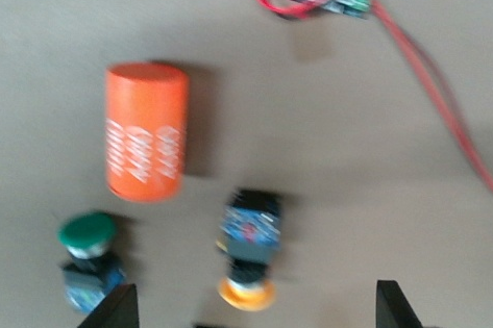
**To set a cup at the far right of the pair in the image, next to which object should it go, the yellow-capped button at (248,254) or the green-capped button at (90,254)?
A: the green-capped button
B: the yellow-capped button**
B

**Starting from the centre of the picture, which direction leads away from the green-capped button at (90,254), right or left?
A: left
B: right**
B

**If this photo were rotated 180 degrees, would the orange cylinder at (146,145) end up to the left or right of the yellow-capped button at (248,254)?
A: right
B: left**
A

